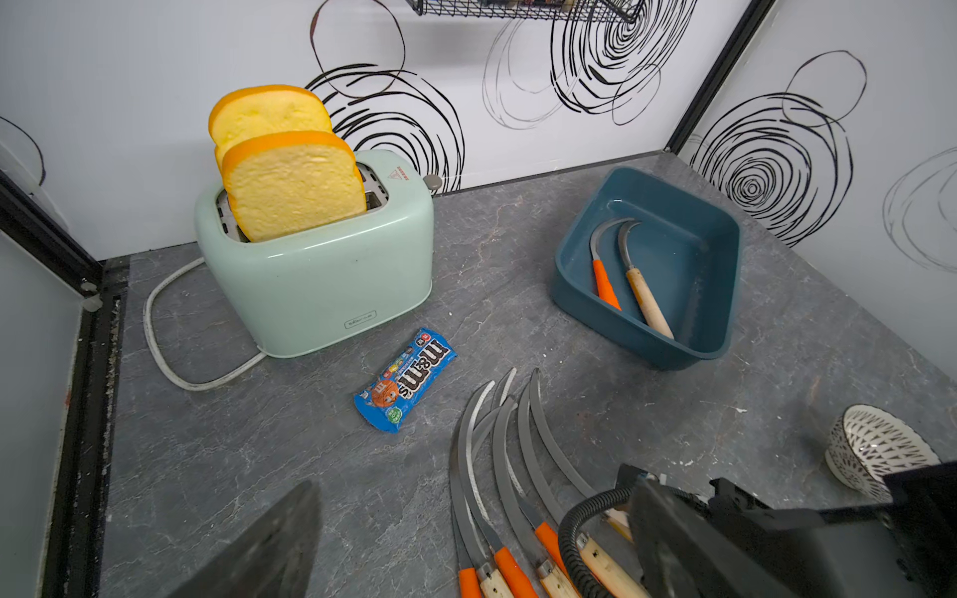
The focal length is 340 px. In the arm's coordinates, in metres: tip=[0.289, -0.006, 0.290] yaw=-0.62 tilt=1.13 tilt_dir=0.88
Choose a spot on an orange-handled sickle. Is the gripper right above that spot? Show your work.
Orange-handled sickle: at (516, 578)
Spot straight below the gripper: (435, 552)
Error right in the image ≈ 0.075 m
Error up in the image ≈ -0.019 m
Image right, in the arm's axes = (cos(yaw), sin(yaw)) = (cos(-0.62), sin(-0.62)) = (0.814, -0.581)
Image up, in the arm's axes = (-sin(yaw), cos(yaw)) = (0.581, 0.814)
Move = error right × image right + error up × image up = 0.075 × (0.814, -0.581) + (-0.019) × (0.581, 0.814) = (0.050, -0.059) m
Target = tip + move = (0.289, -0.006) + (0.050, -0.059) = (0.339, -0.065) m
Distance to move = √(0.050² + (-0.059)²) = 0.077 m
Lined up (within 0.02 m)? 0.077 ≥ 0.02, so no
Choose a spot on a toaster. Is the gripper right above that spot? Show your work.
Toaster: at (314, 285)
Spot straight below the gripper: (435, 552)
Error right in the image ≈ -0.136 m
Error up in the image ≈ 0.194 m
Image right, in the arm's axes = (cos(yaw), sin(yaw)) = (cos(-0.62), sin(-0.62)) = (0.814, -0.581)
Image up, in the arm's axes = (-sin(yaw), cos(yaw)) = (0.581, 0.814)
Move = error right × image right + error up × image up = -0.136 × (0.814, -0.581) + 0.194 × (0.581, 0.814) = (0.002, 0.237) m
Target = tip + move = (0.289, -0.006) + (0.002, 0.237) = (0.291, 0.231) m
Distance to move = √(0.002² + 0.237²) = 0.237 m
Lined up (within 0.02 m)? 0.237 ≥ 0.02, so no
